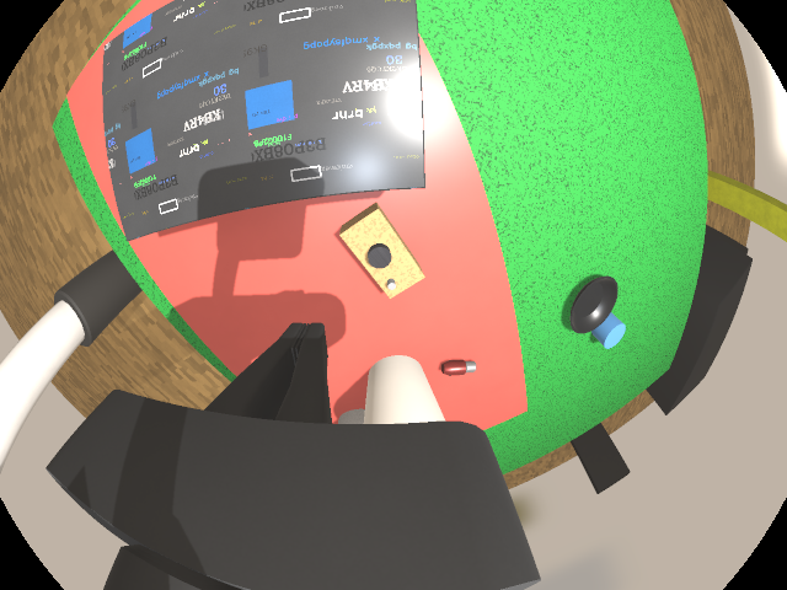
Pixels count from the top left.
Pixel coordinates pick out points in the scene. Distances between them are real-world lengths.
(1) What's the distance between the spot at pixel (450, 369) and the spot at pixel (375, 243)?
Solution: about 0.16 m
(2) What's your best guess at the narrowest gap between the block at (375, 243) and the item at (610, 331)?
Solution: about 0.25 m
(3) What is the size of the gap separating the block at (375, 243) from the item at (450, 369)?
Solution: about 0.11 m
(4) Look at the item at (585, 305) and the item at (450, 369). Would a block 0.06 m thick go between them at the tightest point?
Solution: yes
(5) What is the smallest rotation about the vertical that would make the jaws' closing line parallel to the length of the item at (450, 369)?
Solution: about 4 degrees
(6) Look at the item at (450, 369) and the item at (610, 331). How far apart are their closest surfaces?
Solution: about 0.17 m
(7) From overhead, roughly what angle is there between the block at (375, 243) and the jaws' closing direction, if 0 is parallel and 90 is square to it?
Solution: about 57 degrees
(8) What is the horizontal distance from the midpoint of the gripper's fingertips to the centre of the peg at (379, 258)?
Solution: about 0.04 m
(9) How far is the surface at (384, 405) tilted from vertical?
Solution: about 7 degrees
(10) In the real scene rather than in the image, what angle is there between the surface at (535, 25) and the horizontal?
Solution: about 0 degrees
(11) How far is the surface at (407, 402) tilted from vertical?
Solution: about 7 degrees
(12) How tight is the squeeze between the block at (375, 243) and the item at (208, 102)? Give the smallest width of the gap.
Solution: about 0.02 m
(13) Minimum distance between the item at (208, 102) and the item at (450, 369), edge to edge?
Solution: about 0.19 m
